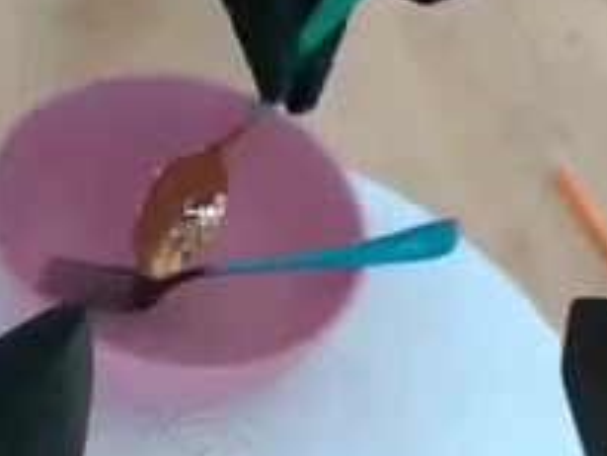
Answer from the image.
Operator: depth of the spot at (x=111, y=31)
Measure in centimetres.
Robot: I'd say 53.0 centimetres.
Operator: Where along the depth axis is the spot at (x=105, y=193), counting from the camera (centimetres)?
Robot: Maybe 42.0 centimetres.
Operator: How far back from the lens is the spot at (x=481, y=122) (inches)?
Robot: Roughly 22.2 inches.
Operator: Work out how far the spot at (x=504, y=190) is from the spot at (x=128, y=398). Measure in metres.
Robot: Just about 0.268 metres.
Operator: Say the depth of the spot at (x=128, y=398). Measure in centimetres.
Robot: It's roughly 34.3 centimetres from the lens.
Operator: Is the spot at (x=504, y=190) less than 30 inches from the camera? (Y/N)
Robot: Y
